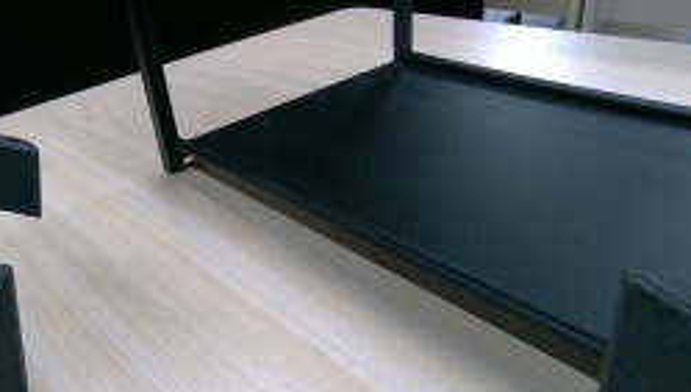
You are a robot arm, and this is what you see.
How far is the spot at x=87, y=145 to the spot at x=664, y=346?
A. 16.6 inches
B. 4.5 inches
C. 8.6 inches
A. 16.6 inches
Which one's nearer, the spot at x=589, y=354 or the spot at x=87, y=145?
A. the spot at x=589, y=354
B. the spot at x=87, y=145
A. the spot at x=589, y=354
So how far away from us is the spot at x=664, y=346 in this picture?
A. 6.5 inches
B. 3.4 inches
B. 3.4 inches
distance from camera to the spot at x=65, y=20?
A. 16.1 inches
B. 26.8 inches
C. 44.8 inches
C. 44.8 inches
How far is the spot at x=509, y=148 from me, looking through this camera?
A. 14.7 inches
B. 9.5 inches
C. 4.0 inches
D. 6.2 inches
A. 14.7 inches
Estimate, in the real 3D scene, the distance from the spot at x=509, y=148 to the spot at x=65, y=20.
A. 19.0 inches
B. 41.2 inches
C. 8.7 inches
B. 41.2 inches
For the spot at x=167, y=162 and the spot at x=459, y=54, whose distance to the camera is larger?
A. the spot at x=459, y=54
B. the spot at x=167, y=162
A. the spot at x=459, y=54
